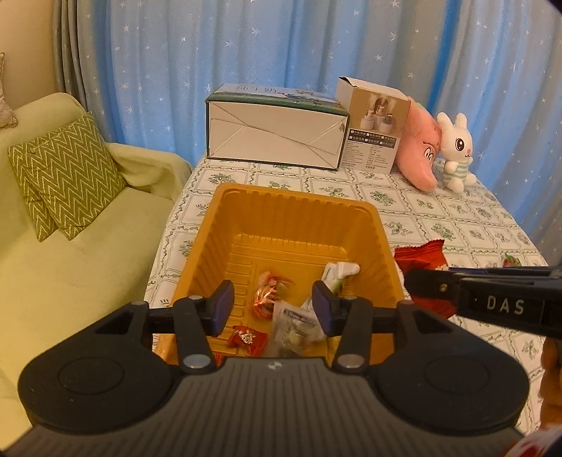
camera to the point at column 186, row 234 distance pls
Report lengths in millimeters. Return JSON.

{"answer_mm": 345}

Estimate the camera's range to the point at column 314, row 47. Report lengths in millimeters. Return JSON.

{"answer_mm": 679}

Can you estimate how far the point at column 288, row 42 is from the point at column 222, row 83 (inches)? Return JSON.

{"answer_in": 10.2}

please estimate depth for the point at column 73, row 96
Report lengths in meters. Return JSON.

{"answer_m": 0.875}

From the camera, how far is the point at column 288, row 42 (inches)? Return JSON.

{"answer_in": 26.9}

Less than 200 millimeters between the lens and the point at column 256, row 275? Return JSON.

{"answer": false}

